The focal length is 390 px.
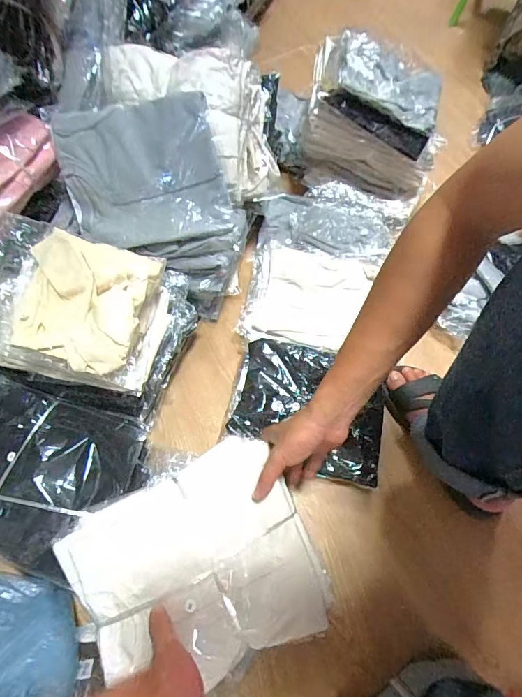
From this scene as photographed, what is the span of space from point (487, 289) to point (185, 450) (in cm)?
58.6

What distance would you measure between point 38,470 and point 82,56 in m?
0.70

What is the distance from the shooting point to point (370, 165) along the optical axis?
78.5 centimetres

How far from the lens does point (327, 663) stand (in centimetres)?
51.3

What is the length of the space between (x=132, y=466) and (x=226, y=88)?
581 mm

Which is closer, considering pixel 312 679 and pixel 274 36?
pixel 312 679

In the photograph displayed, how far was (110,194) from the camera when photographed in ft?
2.12

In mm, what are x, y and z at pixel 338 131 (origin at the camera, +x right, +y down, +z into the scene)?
(144, -404, 731)

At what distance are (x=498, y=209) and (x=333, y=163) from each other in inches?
22.98

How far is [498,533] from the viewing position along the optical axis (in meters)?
0.59

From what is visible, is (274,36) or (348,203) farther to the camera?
(274,36)

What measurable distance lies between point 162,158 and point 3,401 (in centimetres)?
44.1

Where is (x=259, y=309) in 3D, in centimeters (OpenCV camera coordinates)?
(-0.3, -7.0, 70.7)

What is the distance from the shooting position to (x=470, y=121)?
101.8 centimetres

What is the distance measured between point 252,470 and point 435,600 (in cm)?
32.4

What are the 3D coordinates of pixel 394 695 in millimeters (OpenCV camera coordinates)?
(136, 355, 401)

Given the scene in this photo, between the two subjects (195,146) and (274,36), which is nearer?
(195,146)

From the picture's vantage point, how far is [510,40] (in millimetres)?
1029

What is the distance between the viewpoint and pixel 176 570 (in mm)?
436

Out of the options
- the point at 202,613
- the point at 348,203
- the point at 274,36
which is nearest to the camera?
the point at 202,613

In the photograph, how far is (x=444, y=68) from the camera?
1.10m

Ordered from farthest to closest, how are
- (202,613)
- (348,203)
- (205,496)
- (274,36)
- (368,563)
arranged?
(274,36)
(348,203)
(368,563)
(205,496)
(202,613)

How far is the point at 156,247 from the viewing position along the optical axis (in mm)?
659
